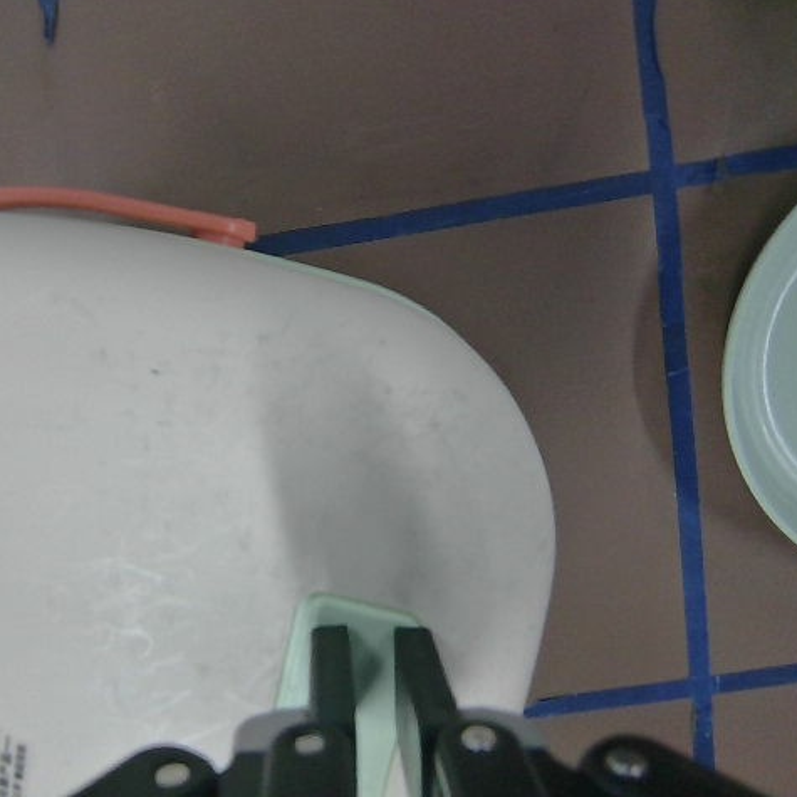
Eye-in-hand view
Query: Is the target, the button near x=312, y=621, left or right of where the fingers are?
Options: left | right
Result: left
